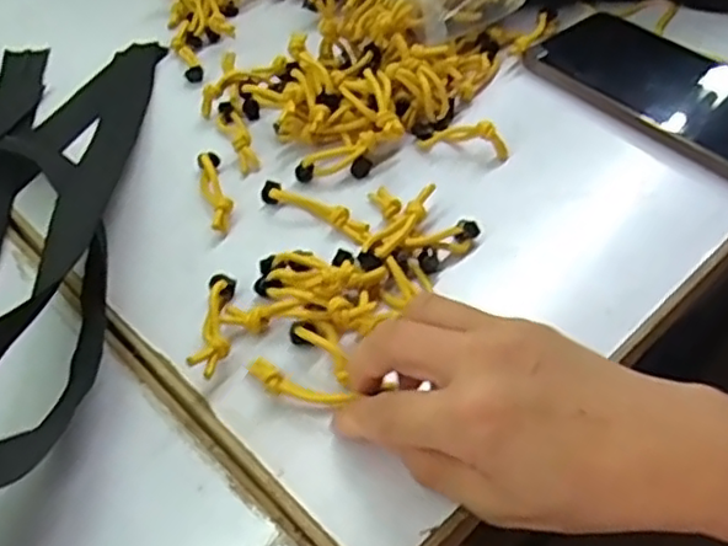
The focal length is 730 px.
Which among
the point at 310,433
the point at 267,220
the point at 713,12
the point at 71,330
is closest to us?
the point at 310,433

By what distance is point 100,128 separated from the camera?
0.455 m

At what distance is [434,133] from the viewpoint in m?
0.426

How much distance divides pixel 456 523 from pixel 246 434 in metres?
0.092

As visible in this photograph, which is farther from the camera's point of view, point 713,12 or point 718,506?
point 713,12

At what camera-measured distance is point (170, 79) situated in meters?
0.493

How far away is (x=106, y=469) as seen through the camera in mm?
303

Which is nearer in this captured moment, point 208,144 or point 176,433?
point 176,433

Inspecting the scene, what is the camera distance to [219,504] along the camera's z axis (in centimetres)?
28.9

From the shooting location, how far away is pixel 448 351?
0.260m

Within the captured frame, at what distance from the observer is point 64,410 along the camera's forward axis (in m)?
0.322

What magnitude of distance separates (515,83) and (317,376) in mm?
245

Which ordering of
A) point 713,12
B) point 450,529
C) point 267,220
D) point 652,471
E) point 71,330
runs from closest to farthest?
point 652,471 < point 450,529 < point 71,330 < point 267,220 < point 713,12

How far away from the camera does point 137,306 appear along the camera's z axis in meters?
0.355

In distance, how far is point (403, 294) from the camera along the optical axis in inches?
13.55

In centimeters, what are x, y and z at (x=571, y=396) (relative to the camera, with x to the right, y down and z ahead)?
(6.8, 4.1, 24.8)

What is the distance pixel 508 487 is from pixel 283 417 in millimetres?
102

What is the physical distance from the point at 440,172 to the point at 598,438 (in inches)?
8.20

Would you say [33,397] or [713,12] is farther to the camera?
[713,12]

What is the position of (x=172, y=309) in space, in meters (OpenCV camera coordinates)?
(-0.093, 0.018, 0.351)

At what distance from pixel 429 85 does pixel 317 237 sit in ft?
0.398

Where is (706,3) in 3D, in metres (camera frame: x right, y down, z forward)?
(0.227, -0.179, 0.503)

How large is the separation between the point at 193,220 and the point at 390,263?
0.116 metres
